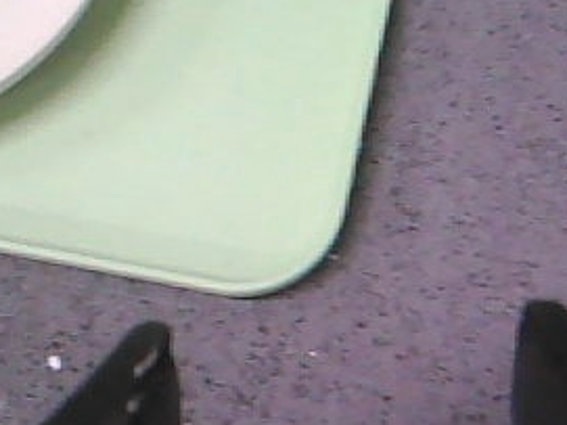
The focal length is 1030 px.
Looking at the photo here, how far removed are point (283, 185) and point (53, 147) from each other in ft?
0.279

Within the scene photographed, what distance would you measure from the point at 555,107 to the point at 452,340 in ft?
0.314

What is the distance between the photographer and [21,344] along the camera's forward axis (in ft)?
1.140

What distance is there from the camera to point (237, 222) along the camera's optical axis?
14.02 inches

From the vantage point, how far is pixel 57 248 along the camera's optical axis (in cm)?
35.4

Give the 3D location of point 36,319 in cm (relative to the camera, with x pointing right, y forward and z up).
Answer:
(-8.1, 35.0, -3.4)

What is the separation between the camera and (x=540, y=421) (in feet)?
0.332

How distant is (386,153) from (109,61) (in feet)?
0.364

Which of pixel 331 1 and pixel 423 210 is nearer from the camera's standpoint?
pixel 423 210

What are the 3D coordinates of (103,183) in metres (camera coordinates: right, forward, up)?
(-0.063, 0.367, 0.011)

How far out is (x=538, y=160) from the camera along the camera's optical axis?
36.0 cm

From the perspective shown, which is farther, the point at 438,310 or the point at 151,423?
the point at 438,310

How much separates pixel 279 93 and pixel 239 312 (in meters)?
0.084

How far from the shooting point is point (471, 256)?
34.6cm

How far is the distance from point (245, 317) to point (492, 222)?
0.293 ft

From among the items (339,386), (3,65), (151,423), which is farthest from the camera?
(3,65)

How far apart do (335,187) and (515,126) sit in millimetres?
71

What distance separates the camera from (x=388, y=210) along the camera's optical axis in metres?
0.356

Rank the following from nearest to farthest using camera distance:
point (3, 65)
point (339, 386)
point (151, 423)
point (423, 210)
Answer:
point (151, 423)
point (339, 386)
point (423, 210)
point (3, 65)

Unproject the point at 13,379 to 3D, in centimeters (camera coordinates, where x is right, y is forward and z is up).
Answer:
(-8.6, 34.3, -5.3)

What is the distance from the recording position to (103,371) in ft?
0.338

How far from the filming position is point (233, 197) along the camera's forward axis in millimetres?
360

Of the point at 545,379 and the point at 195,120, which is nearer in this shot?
the point at 545,379
